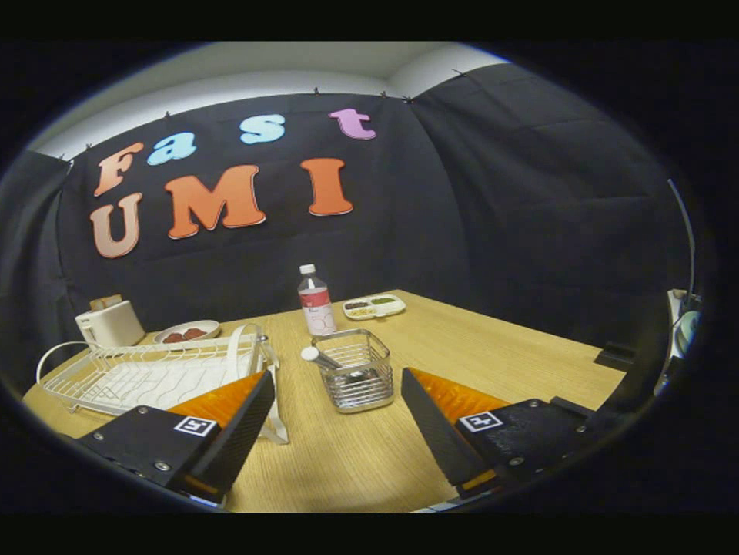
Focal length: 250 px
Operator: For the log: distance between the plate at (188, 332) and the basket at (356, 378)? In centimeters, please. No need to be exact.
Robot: roughly 57 cm
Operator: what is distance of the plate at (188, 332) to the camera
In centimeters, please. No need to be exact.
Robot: roughly 55 cm
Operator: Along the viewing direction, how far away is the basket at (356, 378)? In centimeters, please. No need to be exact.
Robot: roughly 27 cm
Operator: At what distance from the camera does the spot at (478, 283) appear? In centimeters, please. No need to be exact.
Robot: roughly 101 cm
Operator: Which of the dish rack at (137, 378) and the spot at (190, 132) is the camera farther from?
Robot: the spot at (190, 132)
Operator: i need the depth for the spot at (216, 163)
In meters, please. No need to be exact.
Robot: roughly 0.67 m
